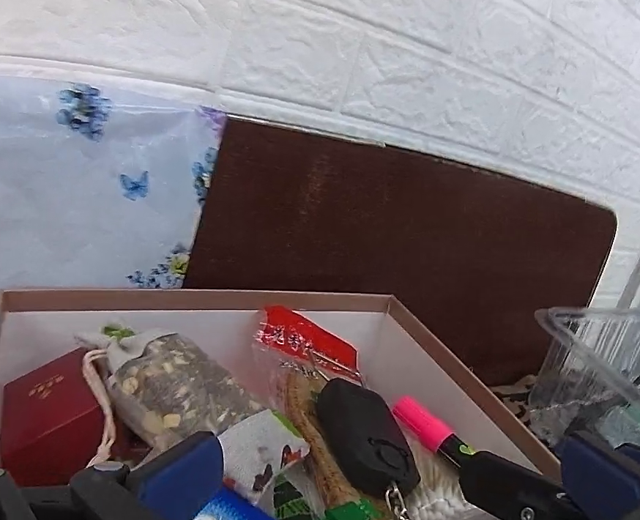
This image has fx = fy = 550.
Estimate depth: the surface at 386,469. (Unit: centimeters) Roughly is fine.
28 cm
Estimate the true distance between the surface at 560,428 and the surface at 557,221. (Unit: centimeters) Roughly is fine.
21 cm
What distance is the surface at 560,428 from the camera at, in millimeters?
483 mm
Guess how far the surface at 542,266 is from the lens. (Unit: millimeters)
546 mm
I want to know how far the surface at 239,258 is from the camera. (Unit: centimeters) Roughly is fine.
38 cm
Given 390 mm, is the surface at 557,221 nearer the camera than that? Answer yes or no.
no
